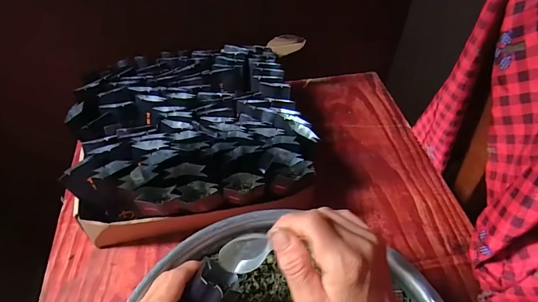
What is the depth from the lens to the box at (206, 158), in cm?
56.9
